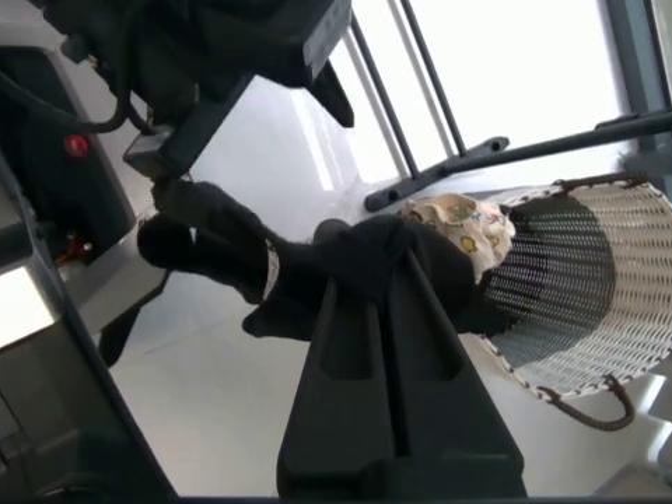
d(point (555, 476), point (651, 39)) (cm) = 124.6
more distant of point (149, 401) / point (555, 476) = point (555, 476)
Euclidean point (34, 277)–point (10, 297) (cm) = 2.1
straight-line distance point (149, 401) to point (346, 158) (cm) = 65.4
nearer item, point (34, 277) vs point (346, 158) = point (34, 277)
depth of point (651, 39) (cm) = 122.8
range to point (560, 53) (cm) = 118.9
